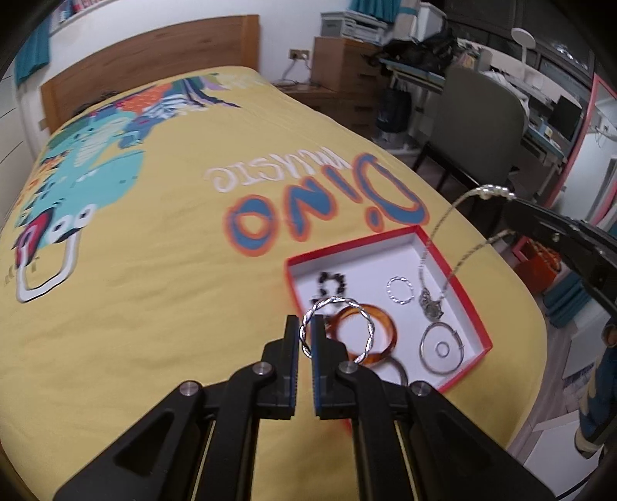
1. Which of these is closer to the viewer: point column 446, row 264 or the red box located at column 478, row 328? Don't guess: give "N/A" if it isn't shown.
the red box located at column 478, row 328
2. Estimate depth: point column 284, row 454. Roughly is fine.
approximately 17 centimeters
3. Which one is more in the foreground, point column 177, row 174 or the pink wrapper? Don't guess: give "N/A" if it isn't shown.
N/A
